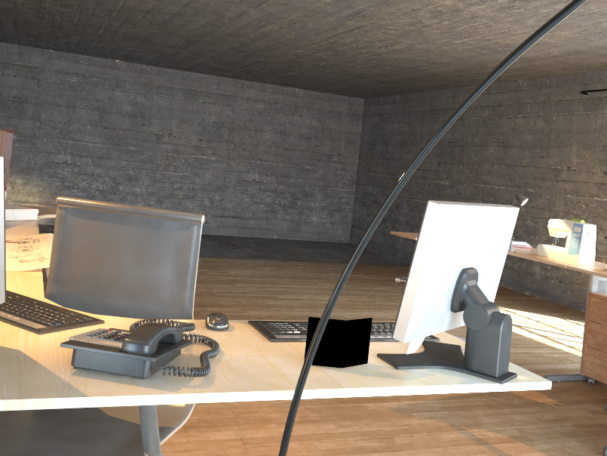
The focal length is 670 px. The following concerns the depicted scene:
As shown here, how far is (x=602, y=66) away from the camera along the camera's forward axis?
21.7ft

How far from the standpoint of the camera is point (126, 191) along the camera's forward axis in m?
10.4

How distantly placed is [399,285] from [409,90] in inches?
150

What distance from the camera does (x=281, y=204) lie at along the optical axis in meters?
11.4

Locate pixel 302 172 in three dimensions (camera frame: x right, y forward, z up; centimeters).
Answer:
(-1, 1151, 96)

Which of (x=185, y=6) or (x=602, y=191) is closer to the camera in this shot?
(x=185, y=6)

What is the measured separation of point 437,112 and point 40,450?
8704 mm

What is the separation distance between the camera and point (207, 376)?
1.36 m

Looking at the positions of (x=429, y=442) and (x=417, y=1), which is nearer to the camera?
(x=429, y=442)

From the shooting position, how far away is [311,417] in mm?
3275

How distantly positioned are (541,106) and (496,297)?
7.47 feet

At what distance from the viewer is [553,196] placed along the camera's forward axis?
7405 mm

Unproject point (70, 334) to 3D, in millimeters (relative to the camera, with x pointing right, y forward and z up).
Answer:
(-527, 1552, -237)

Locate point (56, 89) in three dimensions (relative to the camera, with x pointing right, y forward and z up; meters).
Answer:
(-3.71, 9.84, 2.07)

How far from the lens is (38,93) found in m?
9.75

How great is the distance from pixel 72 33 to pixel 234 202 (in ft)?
13.2

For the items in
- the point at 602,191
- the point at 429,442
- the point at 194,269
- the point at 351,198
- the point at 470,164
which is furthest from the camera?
the point at 351,198

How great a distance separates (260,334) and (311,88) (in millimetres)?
9702

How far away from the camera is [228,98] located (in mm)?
10849

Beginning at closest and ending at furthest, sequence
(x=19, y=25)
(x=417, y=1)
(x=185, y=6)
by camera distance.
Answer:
(x=417, y=1) → (x=185, y=6) → (x=19, y=25)

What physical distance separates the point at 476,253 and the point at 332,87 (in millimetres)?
9229

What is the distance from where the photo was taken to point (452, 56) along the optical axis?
6.90 meters

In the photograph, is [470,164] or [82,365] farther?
[470,164]
